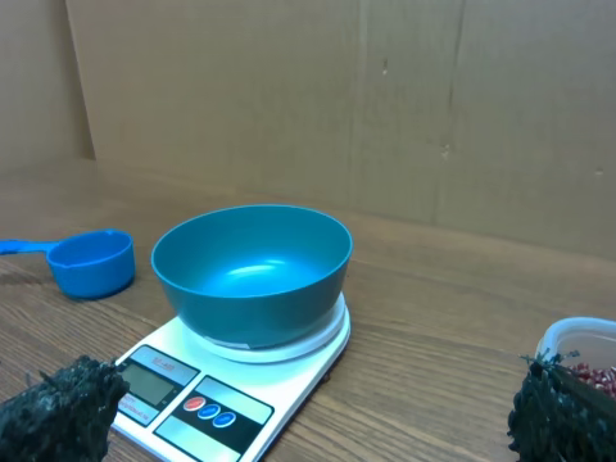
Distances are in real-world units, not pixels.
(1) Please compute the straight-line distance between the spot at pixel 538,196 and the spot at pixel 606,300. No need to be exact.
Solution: 16 cm
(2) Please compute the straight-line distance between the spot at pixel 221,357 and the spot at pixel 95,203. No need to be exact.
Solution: 52 cm
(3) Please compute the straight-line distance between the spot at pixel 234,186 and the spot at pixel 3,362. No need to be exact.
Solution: 50 cm
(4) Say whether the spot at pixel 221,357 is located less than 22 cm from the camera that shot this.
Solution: No
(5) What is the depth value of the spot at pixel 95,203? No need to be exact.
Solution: 74 cm
